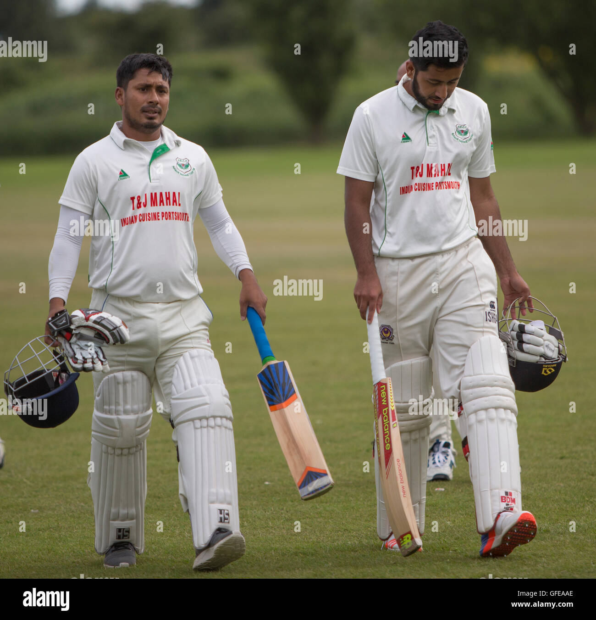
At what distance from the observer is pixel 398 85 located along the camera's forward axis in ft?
26.0

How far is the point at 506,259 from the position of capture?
8.18m

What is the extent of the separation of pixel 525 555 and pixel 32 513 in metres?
3.12

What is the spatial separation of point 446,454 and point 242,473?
1.22 m

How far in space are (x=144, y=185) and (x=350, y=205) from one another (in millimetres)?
896

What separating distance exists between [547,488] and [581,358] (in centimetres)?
722

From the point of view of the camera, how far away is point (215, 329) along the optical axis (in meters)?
21.1

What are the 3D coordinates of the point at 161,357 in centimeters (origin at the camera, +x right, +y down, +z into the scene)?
(-55, 19, 749)

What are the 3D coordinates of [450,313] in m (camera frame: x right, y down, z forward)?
(0.62, 0.01, 7.57)

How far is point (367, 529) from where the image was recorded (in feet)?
27.9

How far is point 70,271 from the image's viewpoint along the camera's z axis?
24.7ft

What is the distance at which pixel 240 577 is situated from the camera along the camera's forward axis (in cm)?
684

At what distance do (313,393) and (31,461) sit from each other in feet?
12.1

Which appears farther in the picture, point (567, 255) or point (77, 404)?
point (567, 255)

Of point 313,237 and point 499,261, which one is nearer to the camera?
point 499,261

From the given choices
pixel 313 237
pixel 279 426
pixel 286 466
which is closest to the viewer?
pixel 279 426

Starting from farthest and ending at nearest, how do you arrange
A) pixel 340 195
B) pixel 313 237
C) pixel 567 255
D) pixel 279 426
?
pixel 340 195 > pixel 313 237 > pixel 567 255 > pixel 279 426

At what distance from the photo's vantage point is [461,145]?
767 cm

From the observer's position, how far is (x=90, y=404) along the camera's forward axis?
14.9m

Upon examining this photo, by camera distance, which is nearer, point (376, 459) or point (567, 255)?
point (376, 459)

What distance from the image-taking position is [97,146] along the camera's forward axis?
747 cm

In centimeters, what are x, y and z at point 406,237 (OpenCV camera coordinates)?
(44, -30, 762)

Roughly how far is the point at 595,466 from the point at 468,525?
209cm
